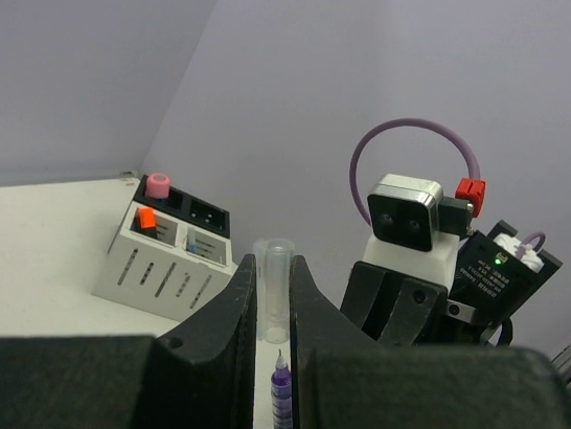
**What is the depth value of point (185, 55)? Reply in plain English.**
The estimated depth of point (185, 55) from the camera is 39.0 inches.

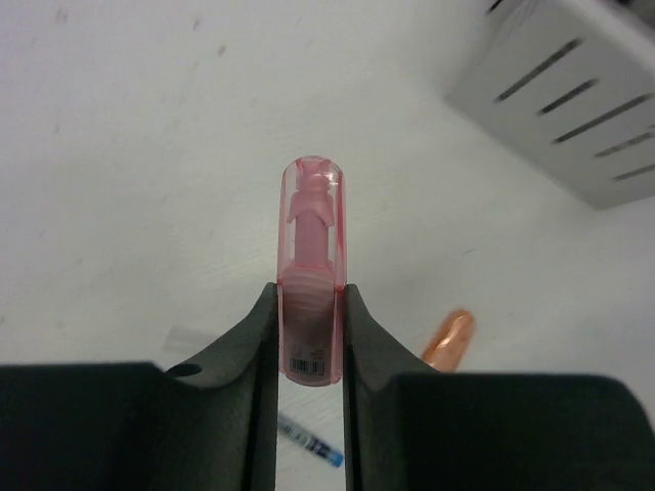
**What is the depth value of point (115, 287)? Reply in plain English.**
The estimated depth of point (115, 287) from the camera is 10.5 inches.

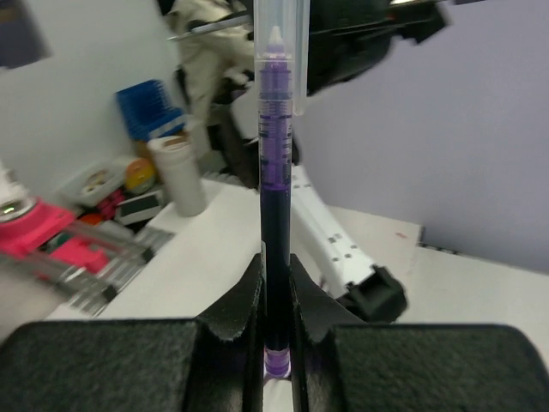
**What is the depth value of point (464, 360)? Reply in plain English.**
The estimated depth of point (464, 360) from the camera is 1.3 inches.

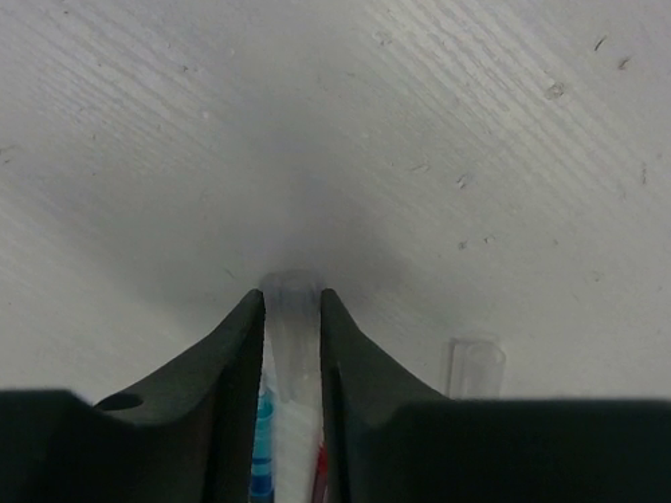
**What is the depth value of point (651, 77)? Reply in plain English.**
The estimated depth of point (651, 77) from the camera is 5.1 inches.

